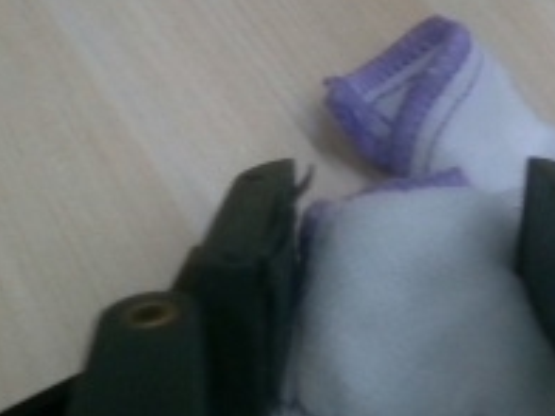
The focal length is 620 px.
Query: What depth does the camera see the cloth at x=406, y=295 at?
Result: 0.093 metres.
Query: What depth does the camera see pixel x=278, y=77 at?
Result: 0.140 metres.
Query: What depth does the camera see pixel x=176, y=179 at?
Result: 0.130 metres.
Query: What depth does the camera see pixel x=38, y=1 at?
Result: 0.138 metres.
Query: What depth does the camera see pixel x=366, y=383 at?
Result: 0.088 metres.
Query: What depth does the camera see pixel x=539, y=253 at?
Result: 0.089 metres.
